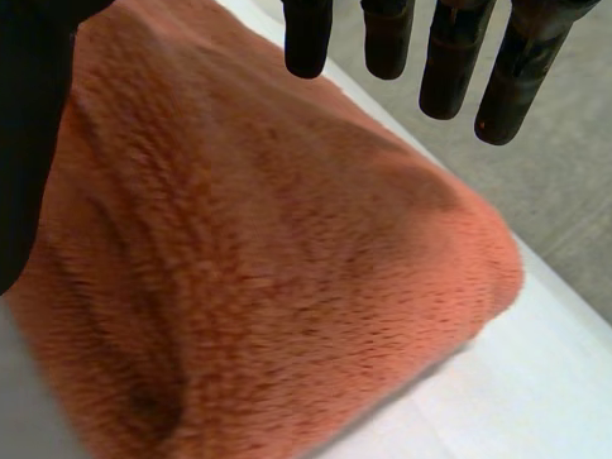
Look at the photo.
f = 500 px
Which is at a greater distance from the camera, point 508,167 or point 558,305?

Point 508,167

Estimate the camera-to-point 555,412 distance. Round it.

About 26 centimetres

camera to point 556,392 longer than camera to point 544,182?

No

